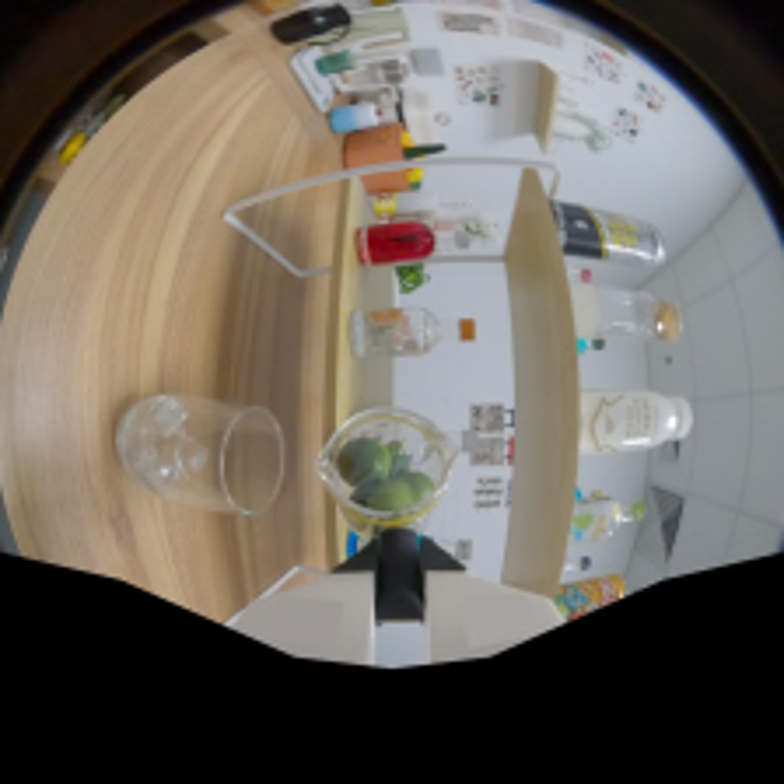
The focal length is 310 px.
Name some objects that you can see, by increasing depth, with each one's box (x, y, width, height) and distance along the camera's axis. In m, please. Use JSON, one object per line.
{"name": "clear drinking glass", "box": [116, 396, 168, 118], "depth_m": 0.130}
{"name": "colorful can", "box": [553, 574, 73, 46], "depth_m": 0.183}
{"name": "white bottle", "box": [581, 392, 112, 63], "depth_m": 0.186}
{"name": "clear glass jar", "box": [570, 280, 112, 63], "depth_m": 0.195}
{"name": "clear glass jar", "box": [350, 308, 126, 49], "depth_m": 0.227}
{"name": "wooden shelf", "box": [500, 172, 78, 423], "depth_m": 0.230}
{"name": "red bottle", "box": [357, 220, 77, 46], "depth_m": 0.235}
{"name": "wooden shelf", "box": [326, 178, 70, 386], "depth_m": 0.243}
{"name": "terracotta pot", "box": [343, 122, 67, 74], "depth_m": 0.545}

